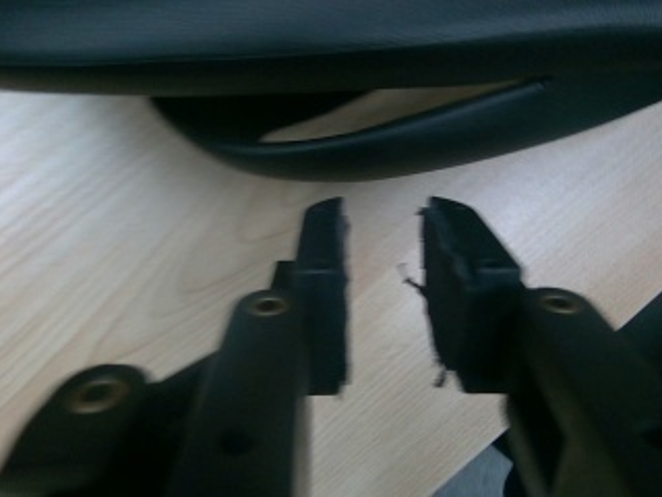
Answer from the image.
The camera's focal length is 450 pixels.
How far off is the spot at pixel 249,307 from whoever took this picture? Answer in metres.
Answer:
0.078 m
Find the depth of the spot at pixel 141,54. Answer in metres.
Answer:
0.093 m
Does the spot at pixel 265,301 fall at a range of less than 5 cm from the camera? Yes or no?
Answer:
No
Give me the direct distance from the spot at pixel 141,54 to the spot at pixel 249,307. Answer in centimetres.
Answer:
5.7 cm
